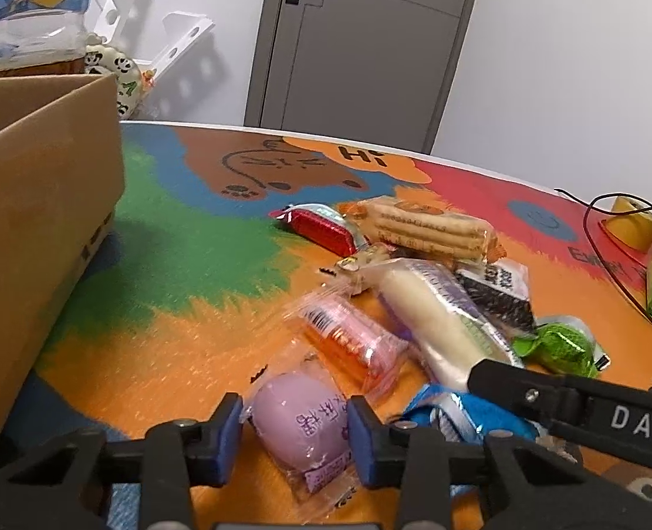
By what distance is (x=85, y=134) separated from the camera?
0.174m

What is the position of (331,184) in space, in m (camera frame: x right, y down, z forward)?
(0.006, -0.071, 0.382)

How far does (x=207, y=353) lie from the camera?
0.625 ft

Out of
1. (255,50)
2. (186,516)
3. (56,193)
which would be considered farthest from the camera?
(255,50)

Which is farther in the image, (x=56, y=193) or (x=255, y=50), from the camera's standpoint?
(x=255, y=50)

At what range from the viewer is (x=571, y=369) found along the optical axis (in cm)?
21.2

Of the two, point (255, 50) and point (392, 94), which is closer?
point (255, 50)

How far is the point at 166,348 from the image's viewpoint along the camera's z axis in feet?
0.612

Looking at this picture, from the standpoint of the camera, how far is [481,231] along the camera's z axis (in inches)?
9.29

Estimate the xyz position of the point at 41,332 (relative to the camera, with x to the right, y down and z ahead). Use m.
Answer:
(-0.117, 0.026, 0.152)

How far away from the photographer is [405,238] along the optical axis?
259mm

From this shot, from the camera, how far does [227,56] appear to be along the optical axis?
5.288 ft

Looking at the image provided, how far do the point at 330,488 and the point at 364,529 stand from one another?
8.6 centimetres

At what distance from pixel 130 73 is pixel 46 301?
1450mm

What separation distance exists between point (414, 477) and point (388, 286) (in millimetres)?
139

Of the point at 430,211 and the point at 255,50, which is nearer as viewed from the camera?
the point at 430,211

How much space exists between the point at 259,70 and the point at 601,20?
1.298 meters

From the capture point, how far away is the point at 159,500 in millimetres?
64

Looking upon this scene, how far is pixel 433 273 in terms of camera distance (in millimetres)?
208

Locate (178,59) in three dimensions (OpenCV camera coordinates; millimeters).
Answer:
(-577, -844, 1563)

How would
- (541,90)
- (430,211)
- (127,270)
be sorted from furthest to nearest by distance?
1. (541,90)
2. (430,211)
3. (127,270)

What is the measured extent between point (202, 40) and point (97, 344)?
5.639ft

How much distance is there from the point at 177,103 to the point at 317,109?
597mm
